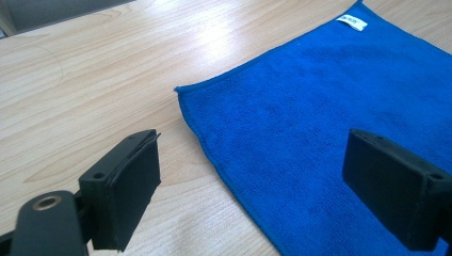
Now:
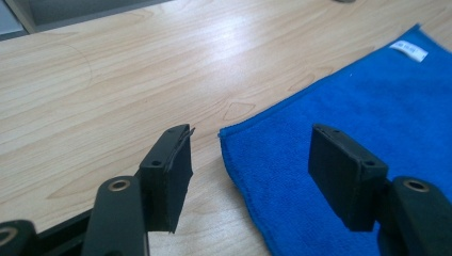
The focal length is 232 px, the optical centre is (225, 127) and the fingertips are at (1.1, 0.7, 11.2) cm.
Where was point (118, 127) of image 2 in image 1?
[88, 118]
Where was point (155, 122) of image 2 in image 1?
[121, 111]
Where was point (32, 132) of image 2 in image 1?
[8, 127]
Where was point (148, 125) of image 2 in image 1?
[115, 114]
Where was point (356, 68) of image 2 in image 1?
[304, 39]
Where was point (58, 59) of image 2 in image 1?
[30, 60]
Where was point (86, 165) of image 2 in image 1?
[59, 152]
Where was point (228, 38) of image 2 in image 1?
[192, 32]
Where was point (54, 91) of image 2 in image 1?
[28, 89]
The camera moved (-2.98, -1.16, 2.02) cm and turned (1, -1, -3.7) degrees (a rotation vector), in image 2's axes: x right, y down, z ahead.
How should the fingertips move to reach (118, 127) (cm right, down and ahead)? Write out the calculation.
Match in image 1: (88, 118)
Lens distortion: small
With the camera's turn undone = (88, 118) rotated by (-1, 1, 3.7) degrees = (94, 114)
Parallax in x = 94 - 118 = -24 px
Pixels from centre = 94 - 225 = -131 px
Depth = (focal length * move right - pixels from centre * move ahead) / parallax = (232 * (-2.98) - (-131) * 2.02) / (-24) = (-691.36 - (-264.62)) / (-24) = -426.74 / (-24) = 17.8 cm
Right of the camera = (x - centre x) * depth / focal length = (118 - 225) * 17.8 / 232 = -8.2 cm
Down from the camera = (y - centre y) * depth / focal length = (127 - 127) * 17.8 / 232 = 0.0 cm
From the fingertips = (right, down, depth) - fingertips = (-8.2, 0.0, 17.8) - (1.1, 0.7, 11.2) = (-9.3, -0.7, 6.6) cm
Would closing now pinch that exact spot? no
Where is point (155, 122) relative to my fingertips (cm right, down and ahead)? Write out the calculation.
Match in image 1: (121, 111)
Lens distortion: small
With the camera's turn undone = (121, 111) rotated by (-1, 1, 3.7) degrees = (127, 109)
Parallax in x = 127 - 155 = -28 px
Pixels from centre = 127 - 225 = -98 px
Depth = (focal length * move right - pixels from centre * move ahead) / parallax = (232 * (-2.98) - (-98) * 2.02) / (-28) = (-691.36 - (-197.96)) / (-28) = -493.4 / (-28) = 17.6 cm
Right of the camera = (x - centre x) * depth / focal length = (155 - 225) * 17.6 / 232 = -5.3 cm
Down from the camera = (y - centre y) * depth / focal length = (122 - 127) * 17.6 / 232 = -0.4 cm
From the fingertips = (right, down, depth) - fingertips = (-5.3, -0.4, 17.6) - (1.1, 0.7, 11.2) = (-6.4, -1.1, 6.4) cm
Would closing now pinch that exact spot? no
